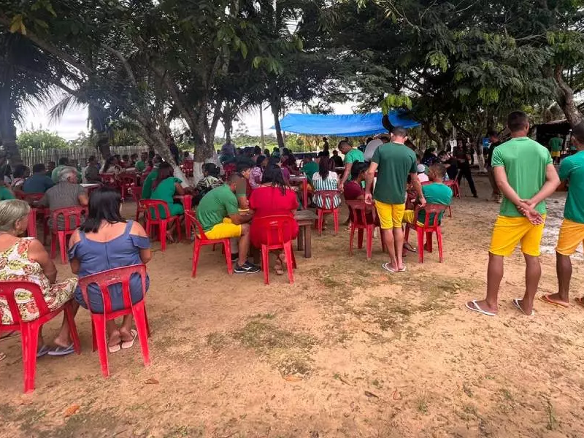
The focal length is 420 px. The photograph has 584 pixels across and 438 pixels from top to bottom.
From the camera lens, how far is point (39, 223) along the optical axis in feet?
24.2

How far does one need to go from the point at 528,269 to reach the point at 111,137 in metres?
12.4

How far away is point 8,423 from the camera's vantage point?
2.40 m

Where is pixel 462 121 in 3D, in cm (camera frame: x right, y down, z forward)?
(624, -356, 1511)

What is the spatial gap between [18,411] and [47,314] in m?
0.56

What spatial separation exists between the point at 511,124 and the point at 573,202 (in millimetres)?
851

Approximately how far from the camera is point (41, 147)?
24.2 m

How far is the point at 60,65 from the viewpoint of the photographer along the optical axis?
9.17m

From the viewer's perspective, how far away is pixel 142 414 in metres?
2.43

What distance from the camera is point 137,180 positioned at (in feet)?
33.4

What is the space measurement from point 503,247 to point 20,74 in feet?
34.7

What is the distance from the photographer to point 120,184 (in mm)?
10240

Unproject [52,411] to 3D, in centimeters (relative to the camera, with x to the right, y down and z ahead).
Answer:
(-139, 112, 249)

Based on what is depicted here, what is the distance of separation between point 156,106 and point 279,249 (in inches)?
183

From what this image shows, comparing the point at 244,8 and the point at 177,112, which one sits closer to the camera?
the point at 244,8

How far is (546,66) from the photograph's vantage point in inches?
387

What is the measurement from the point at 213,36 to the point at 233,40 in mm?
673

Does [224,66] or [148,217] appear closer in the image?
[148,217]

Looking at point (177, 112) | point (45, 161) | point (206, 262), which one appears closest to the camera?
point (206, 262)

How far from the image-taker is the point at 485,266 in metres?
4.86

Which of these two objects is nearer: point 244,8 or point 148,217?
point 148,217

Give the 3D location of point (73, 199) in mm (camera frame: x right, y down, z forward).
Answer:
(-2739, -243, 5340)

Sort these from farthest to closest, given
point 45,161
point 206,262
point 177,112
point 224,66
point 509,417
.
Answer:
point 45,161, point 177,112, point 224,66, point 206,262, point 509,417
